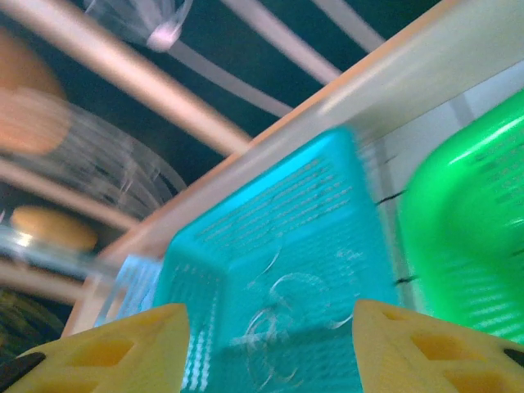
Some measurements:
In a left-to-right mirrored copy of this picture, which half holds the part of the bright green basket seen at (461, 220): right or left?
left

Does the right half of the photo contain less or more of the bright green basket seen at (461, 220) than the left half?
more

